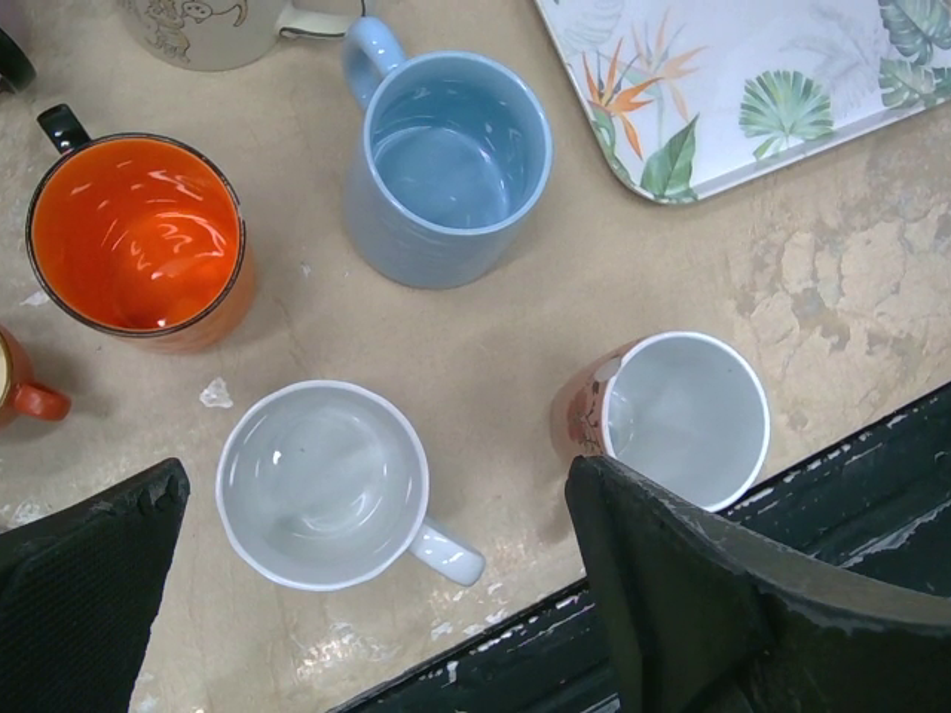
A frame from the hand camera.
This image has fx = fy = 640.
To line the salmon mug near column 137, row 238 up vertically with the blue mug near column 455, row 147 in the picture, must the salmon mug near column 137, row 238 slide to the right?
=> yes
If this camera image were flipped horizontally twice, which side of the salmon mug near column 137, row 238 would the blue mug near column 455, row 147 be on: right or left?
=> right
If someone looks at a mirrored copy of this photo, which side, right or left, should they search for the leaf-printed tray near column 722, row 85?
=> left
